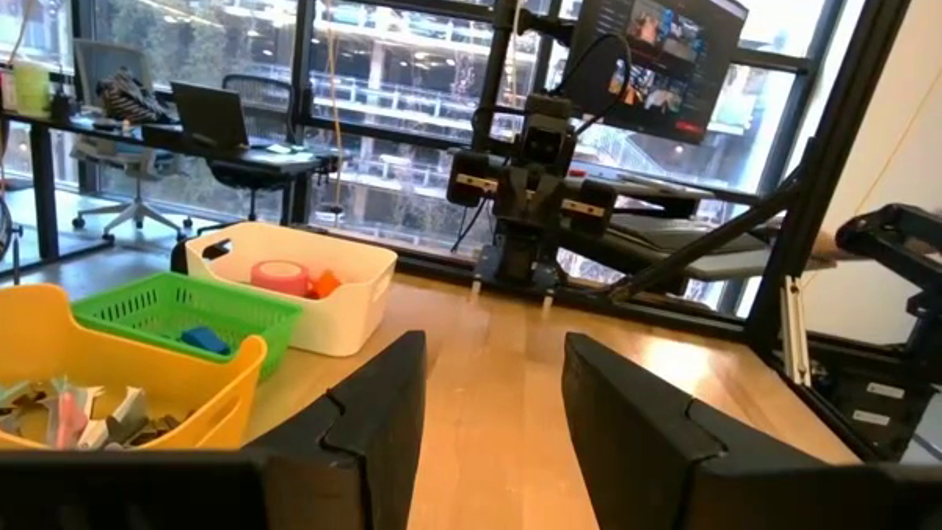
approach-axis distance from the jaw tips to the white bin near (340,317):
342 millimetres
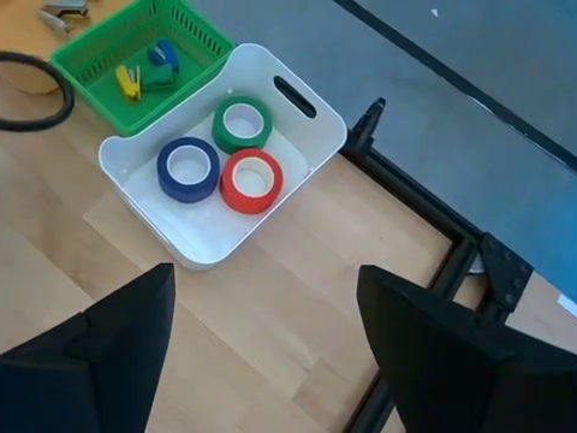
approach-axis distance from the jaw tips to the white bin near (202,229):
261 millimetres
